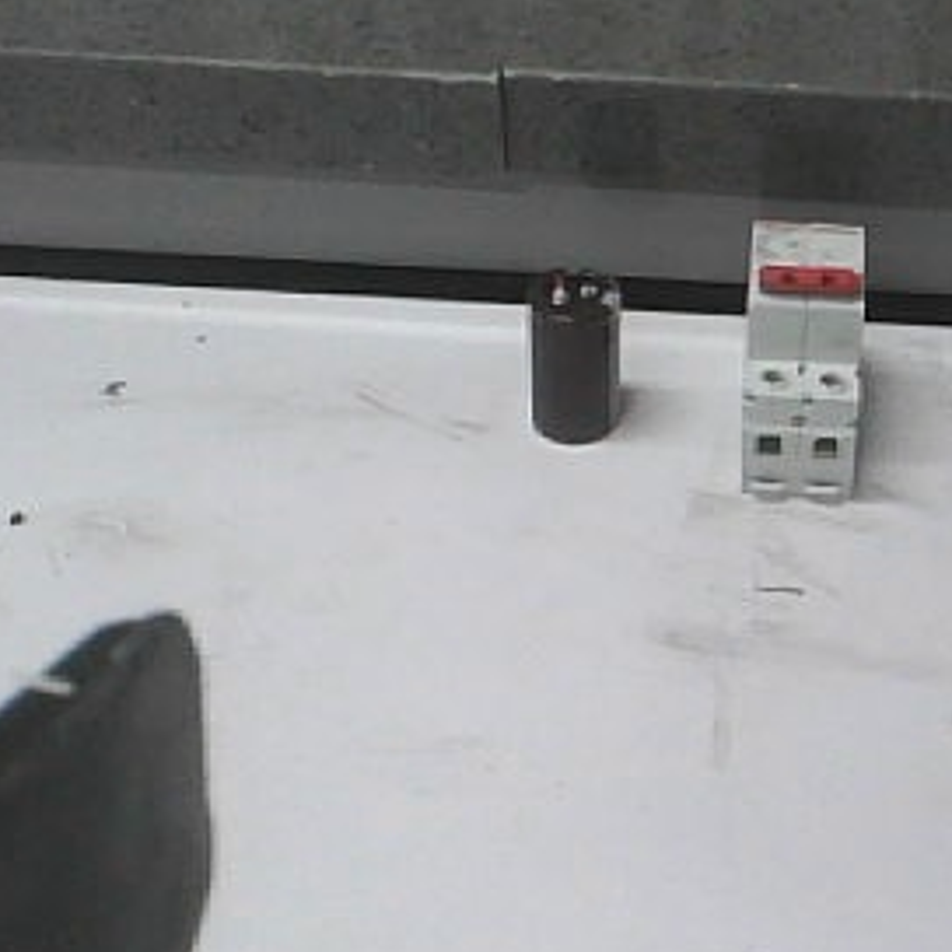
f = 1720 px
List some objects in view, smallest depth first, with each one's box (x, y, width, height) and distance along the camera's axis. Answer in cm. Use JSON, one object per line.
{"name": "white circuit breaker", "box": [742, 220, 122, 280], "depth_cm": 51.4}
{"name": "black cylinder", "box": [528, 270, 92, 174], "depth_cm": 53.1}

